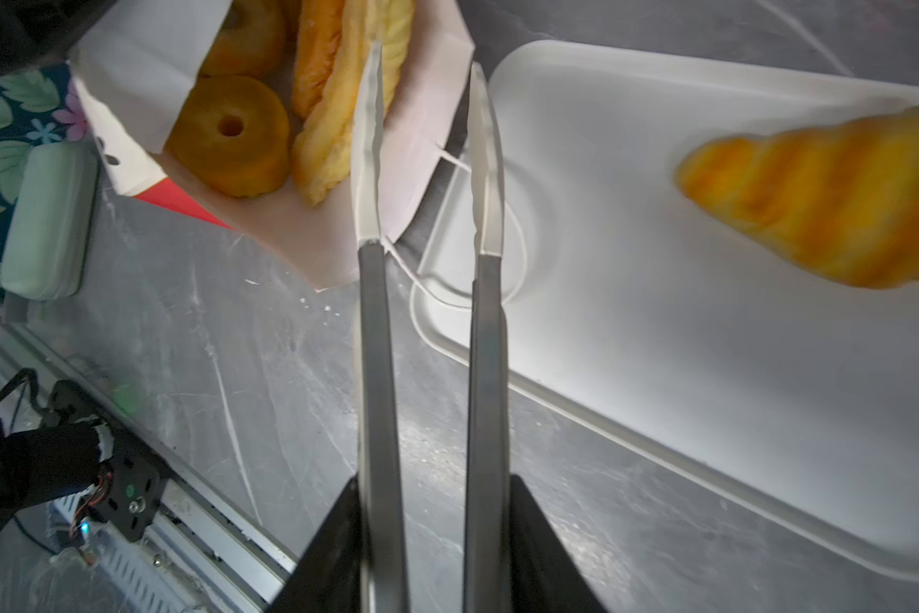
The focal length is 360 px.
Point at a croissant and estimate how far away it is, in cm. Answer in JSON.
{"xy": [818, 189], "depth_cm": 17.0}
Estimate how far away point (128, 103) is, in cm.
15.8
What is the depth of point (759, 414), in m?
0.199
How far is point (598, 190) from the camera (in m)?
0.241
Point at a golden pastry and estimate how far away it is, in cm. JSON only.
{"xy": [227, 141], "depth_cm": 28.4}
